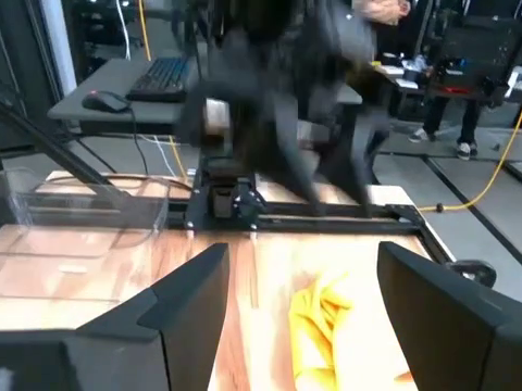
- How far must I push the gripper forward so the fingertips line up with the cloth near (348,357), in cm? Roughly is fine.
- 21 cm.
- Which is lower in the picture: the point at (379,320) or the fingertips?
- The point at (379,320).
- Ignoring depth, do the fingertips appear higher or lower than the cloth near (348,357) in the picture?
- Higher.
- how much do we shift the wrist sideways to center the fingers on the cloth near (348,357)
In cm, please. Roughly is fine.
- 7 cm to the right.
